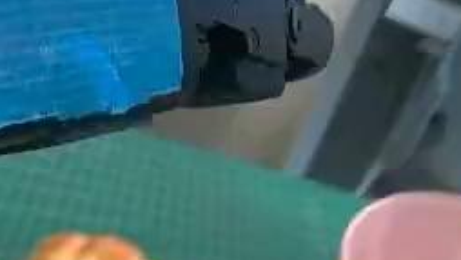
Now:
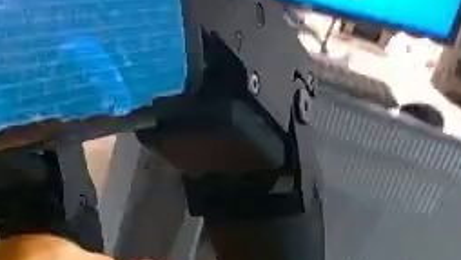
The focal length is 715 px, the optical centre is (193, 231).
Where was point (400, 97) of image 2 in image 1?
out of view
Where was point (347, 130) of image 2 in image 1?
out of view
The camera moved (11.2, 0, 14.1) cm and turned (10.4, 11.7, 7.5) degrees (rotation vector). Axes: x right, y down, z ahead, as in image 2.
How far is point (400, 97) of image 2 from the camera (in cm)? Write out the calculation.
Same point in image 1: out of view, so can't triangulate
Depth by eye ~ 118.6 cm
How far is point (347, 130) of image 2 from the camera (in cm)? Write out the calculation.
Same point in image 1: out of view, so can't triangulate
Depth by eye ~ 88.7 cm
